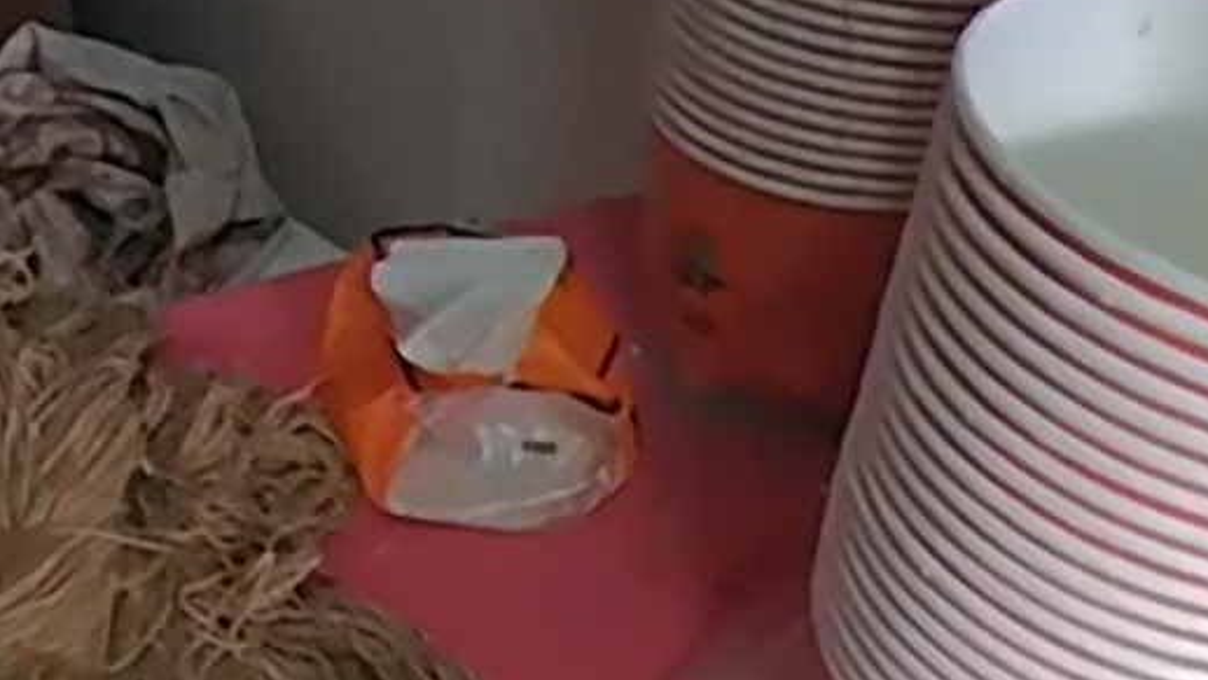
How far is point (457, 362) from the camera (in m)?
0.672
